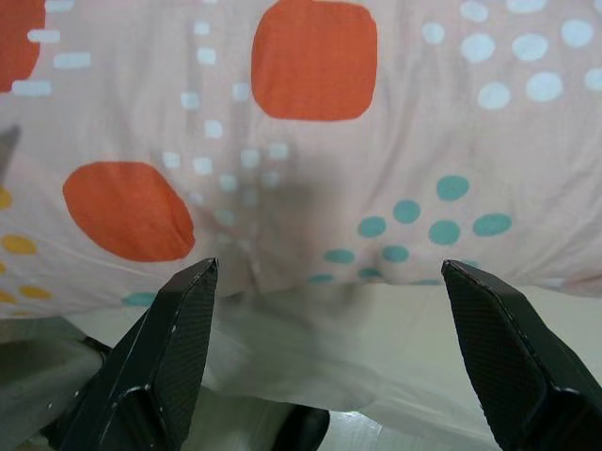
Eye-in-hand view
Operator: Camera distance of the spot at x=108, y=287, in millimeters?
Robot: 201 mm
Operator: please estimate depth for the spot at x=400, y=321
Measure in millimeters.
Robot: 253 mm
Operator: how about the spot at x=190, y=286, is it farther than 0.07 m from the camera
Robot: yep
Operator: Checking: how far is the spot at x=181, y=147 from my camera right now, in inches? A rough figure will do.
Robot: 7 in
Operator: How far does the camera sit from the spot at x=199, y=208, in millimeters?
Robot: 177 mm
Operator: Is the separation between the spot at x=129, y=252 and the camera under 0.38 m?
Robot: yep
